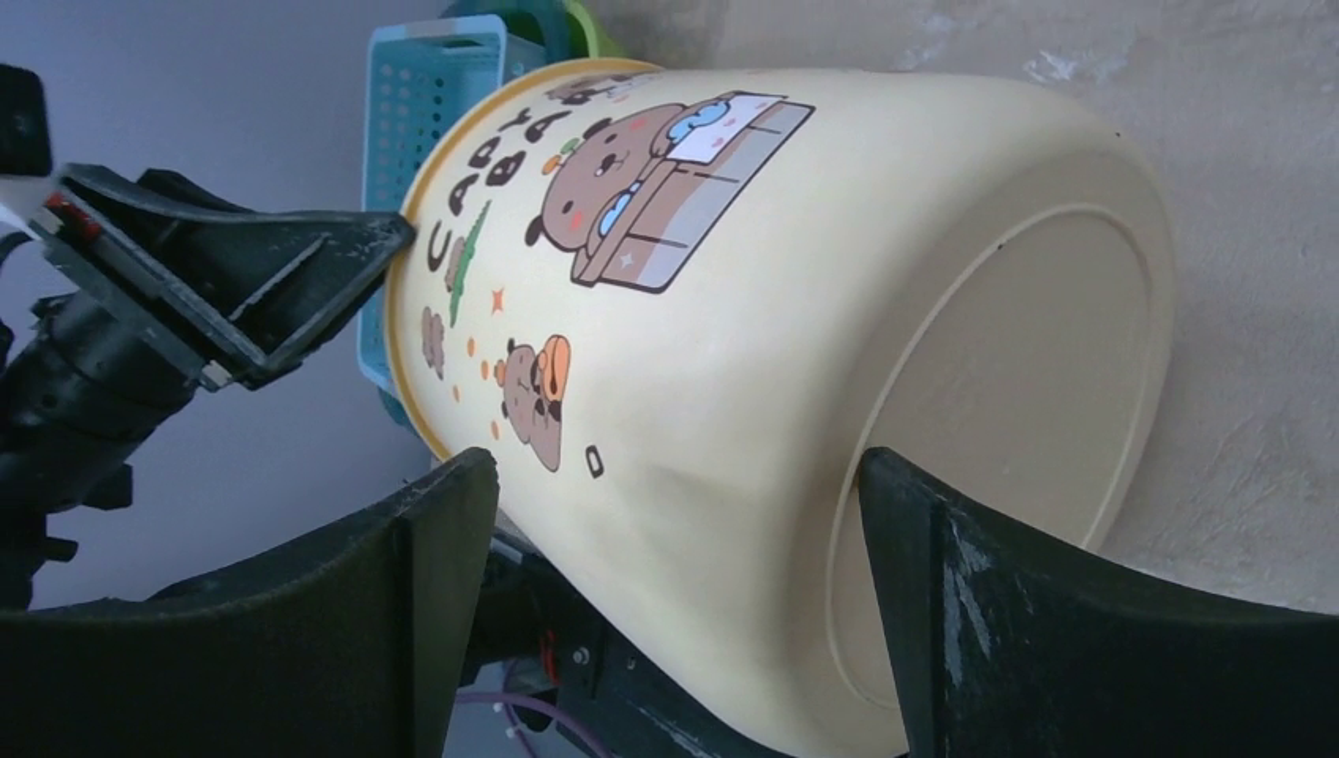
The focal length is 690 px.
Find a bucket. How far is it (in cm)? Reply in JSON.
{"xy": [750, 272], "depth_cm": 14.9}
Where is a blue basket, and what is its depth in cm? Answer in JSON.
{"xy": [439, 62], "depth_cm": 58.0}
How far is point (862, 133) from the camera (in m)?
0.154
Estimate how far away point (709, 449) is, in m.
0.146
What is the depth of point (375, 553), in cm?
9.2
